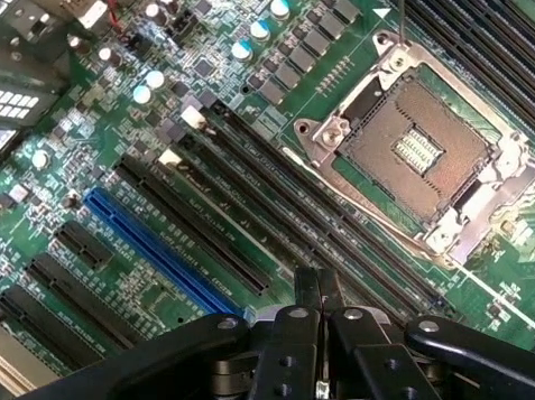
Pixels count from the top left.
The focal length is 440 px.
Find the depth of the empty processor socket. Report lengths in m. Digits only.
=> 0.208
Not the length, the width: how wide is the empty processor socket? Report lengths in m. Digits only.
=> 0.058
